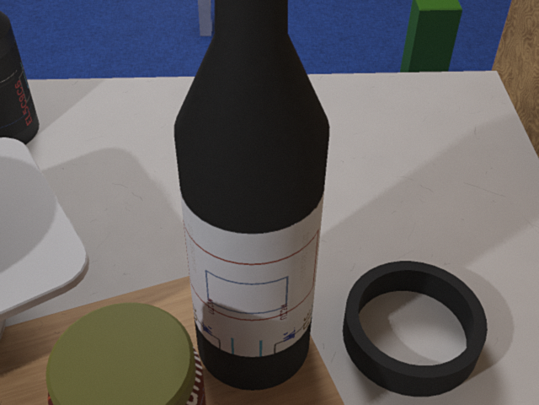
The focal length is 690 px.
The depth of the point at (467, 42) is 2406 mm.
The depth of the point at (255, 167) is 309 mm.
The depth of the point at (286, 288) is 376 mm.
